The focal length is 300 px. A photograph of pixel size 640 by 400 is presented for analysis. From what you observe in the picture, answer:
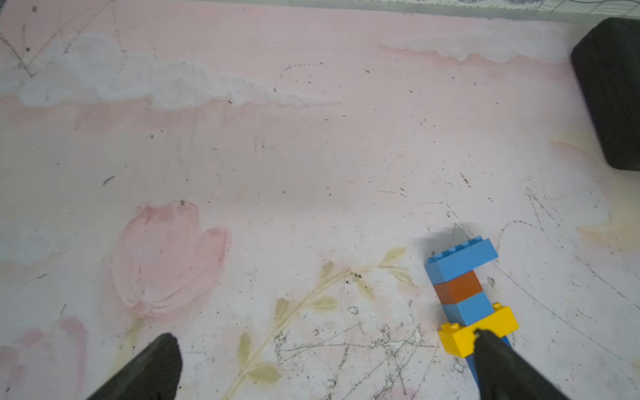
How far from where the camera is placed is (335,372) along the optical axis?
28.9 centimetres

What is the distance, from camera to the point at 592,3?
0.467 meters

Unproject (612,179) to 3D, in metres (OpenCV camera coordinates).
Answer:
(0.372, -0.025, 0.374)

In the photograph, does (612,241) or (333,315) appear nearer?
(333,315)

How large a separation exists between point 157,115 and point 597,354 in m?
0.533

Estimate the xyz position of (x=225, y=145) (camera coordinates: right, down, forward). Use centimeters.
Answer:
(-11.0, -5.9, 35.0)

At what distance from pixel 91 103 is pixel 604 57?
2.114 feet

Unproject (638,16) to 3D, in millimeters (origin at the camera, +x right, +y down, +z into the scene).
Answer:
(553, -298, 492)

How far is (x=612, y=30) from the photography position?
1.208 ft

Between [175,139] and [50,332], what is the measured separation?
0.201 meters

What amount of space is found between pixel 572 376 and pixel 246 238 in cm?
34.9

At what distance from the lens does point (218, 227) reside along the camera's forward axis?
12.63 inches

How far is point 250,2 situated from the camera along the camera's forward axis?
42.3 centimetres

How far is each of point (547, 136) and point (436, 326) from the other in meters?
0.280

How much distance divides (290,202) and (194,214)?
101 millimetres

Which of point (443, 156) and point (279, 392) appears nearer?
point (279, 392)

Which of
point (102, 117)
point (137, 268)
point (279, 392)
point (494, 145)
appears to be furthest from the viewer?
point (494, 145)

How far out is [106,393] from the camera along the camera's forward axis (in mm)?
74

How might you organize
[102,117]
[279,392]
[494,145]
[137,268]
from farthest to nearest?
[494,145] > [102,117] > [137,268] > [279,392]

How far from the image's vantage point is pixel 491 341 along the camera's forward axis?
0.293ft

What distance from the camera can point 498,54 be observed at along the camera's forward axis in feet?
1.390

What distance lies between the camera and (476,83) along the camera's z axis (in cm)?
40.4

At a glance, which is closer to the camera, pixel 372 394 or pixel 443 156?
pixel 372 394
